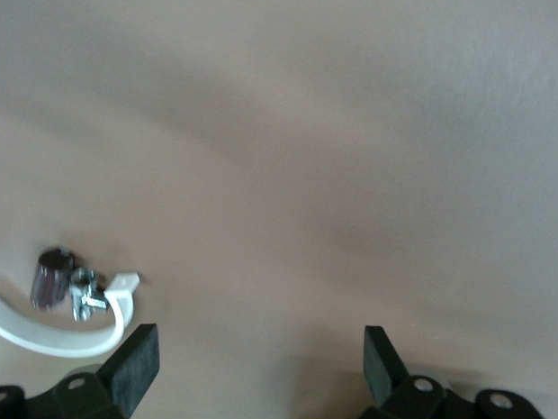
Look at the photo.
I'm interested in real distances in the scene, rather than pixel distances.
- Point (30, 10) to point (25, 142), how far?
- Around 9.9 cm, point to point.
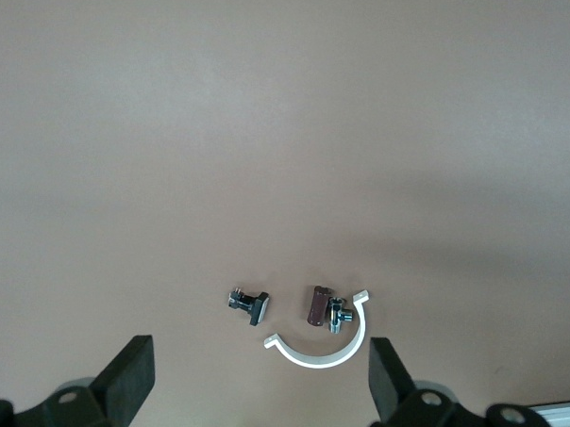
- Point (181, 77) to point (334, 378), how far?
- Around 57.2 cm, point to point.
